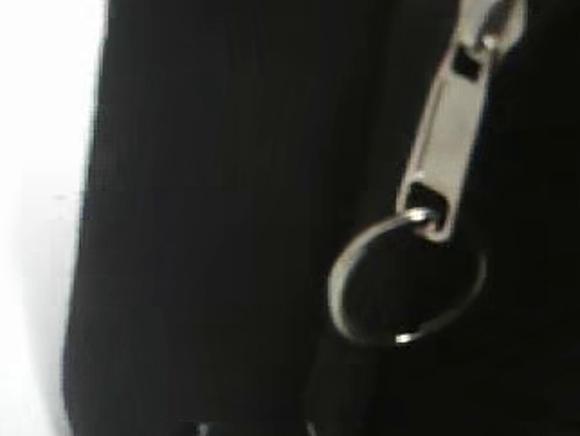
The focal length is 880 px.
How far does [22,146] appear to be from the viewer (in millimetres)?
316

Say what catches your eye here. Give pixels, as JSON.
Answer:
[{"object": "small ring", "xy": [404, 287]}]

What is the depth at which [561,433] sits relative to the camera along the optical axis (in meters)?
0.11

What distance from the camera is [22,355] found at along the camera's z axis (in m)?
0.25

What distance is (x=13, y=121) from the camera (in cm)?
32.7
